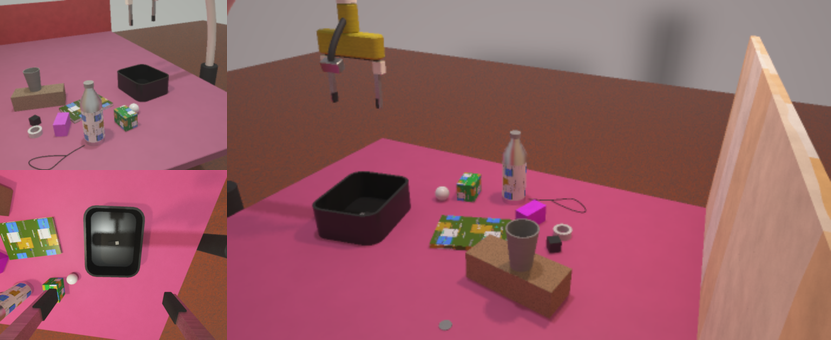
What's the depth of the ball at (71, 279) in this frame (centimetres)? -> 39.7
please estimate depth for point (50, 319)
I need it in centimetres. -> 48.4
Estimate the distance from the camera to the plug at (113, 243). I need it in centimetres. -> 39.3
